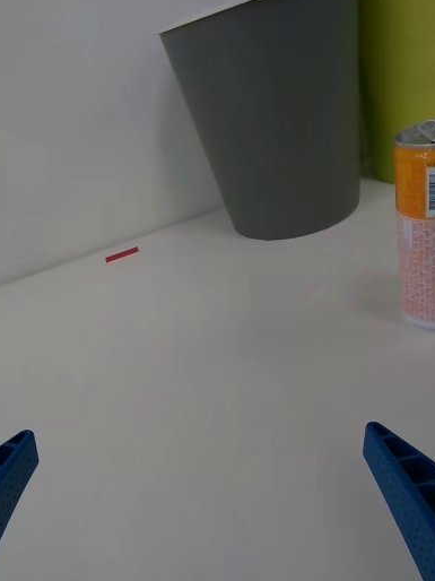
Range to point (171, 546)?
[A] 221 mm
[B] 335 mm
[A] 221 mm
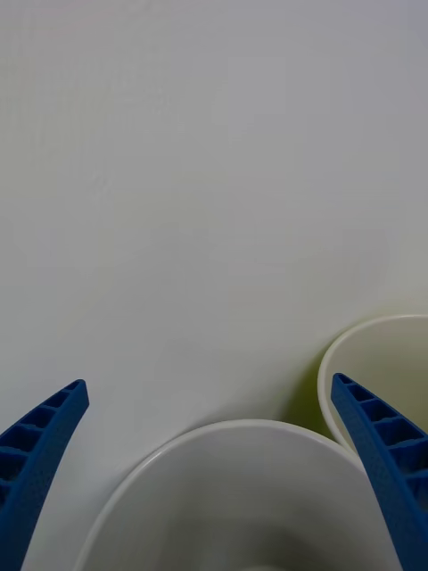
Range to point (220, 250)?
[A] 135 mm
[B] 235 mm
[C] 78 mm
[B] 235 mm
